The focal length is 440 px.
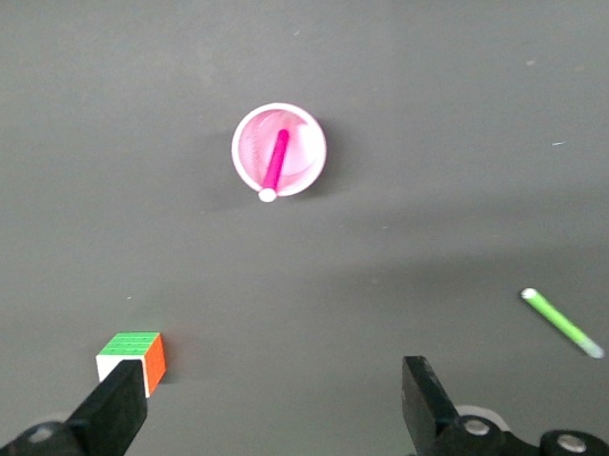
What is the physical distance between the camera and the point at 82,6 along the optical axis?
19.27 inches

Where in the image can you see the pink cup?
(306,131)

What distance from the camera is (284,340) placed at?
0.590m

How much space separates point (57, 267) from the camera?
576 millimetres

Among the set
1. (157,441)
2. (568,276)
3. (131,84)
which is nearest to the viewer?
(131,84)

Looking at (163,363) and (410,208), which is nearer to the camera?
(410,208)

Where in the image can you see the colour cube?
[131,353]

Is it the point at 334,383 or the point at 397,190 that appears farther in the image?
the point at 334,383

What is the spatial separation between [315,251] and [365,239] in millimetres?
64

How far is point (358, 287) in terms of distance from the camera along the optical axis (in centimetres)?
56.4

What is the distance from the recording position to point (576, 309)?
21.94 inches

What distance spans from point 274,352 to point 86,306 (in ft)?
0.851

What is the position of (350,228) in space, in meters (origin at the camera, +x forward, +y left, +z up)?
(0.544, -0.057, -0.001)

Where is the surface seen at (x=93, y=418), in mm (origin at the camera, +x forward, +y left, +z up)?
(116, 56, -50)

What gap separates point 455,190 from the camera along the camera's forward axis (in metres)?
0.525

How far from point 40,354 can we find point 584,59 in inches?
30.77

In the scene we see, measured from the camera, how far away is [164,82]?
50.7 centimetres

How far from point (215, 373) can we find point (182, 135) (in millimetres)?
324

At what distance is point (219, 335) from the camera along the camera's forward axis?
0.592 m
